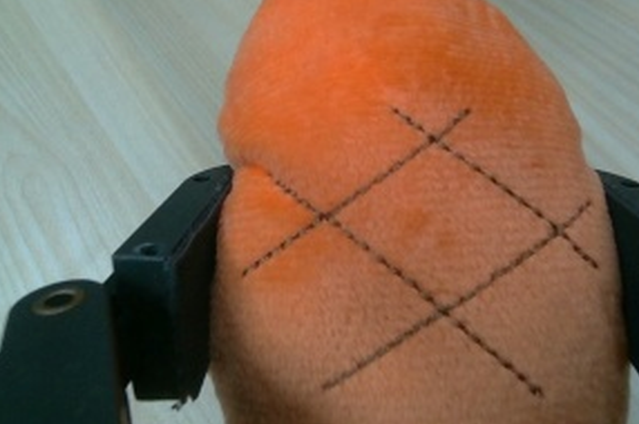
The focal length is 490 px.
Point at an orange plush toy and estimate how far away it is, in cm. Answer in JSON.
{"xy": [416, 306], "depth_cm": 6.4}
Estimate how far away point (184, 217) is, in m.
0.075
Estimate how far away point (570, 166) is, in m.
0.077
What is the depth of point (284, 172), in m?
0.074
